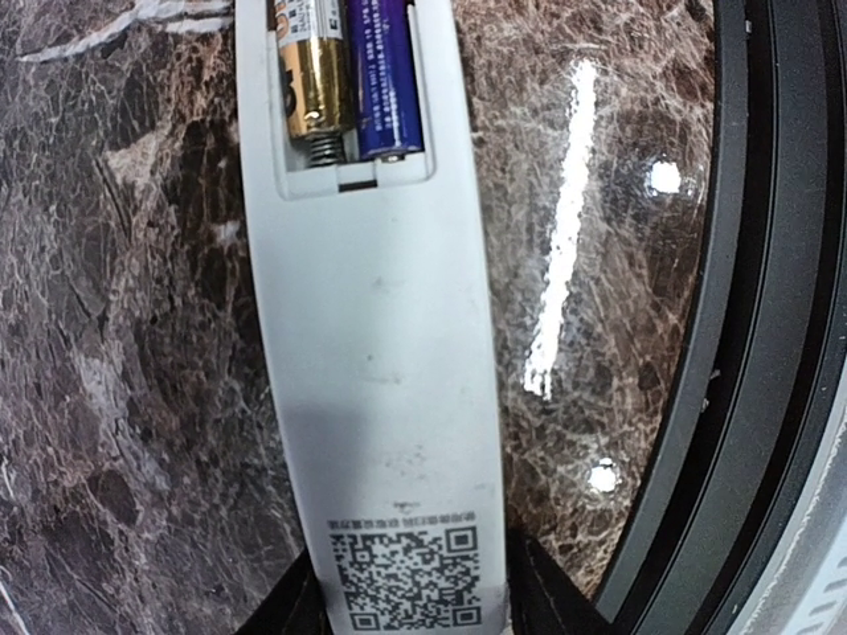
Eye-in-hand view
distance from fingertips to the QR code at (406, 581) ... 2.2 centimeters
